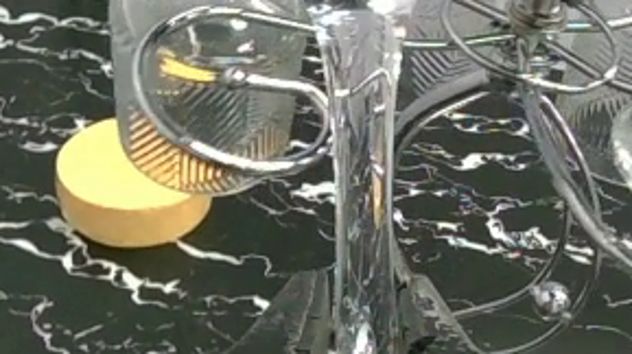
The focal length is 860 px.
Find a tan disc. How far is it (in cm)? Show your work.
Location: (116, 206)
Edges: (61, 148), (173, 239)
Size in pixels = √((173 - 61)² + (239 - 148)²) = 144 px
Physical size ≈ 10.2 cm
Depth = focal length × physical size / size in pixels = 860 × 10.2 / 144 = 60.9 cm
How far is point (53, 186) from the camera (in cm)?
62.6
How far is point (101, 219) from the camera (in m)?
0.576
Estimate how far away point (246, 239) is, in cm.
62.0
